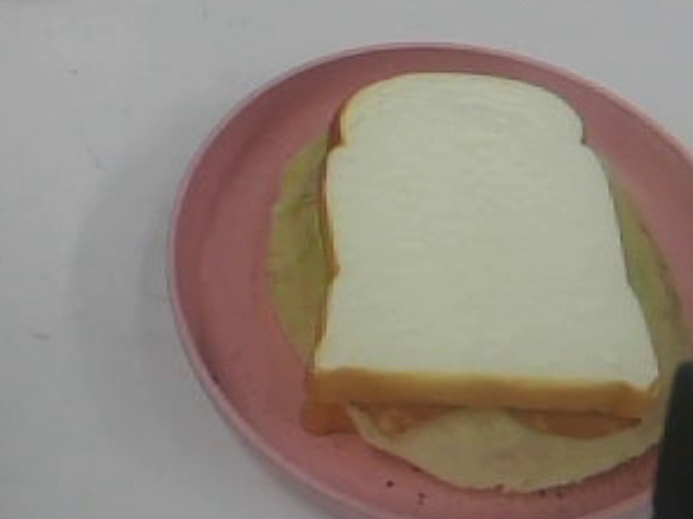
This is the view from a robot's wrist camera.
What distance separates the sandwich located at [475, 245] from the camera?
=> The z-distance from the camera to the sandwich located at [475, 245] is 39.6 cm.
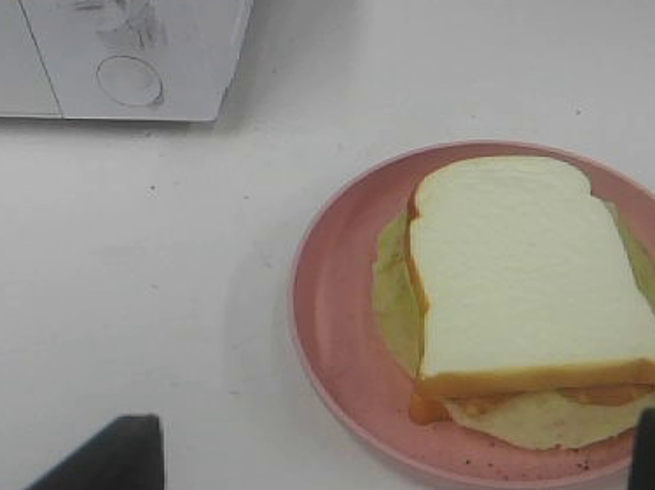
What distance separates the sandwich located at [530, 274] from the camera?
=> The z-distance from the camera to the sandwich located at [530, 274] is 39.7 cm.
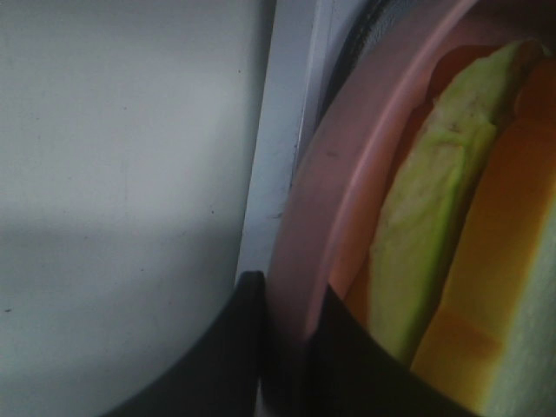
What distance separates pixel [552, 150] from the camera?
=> The z-distance from the camera to pixel [552, 150] is 12.2 cm.
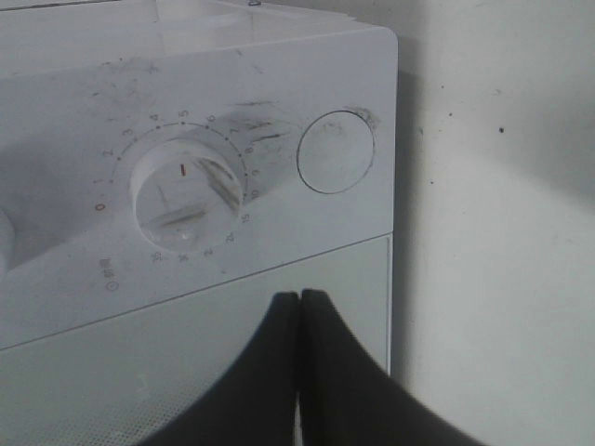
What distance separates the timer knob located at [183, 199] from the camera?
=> The z-distance from the camera to the timer knob located at [183, 199] is 15.5 cm.
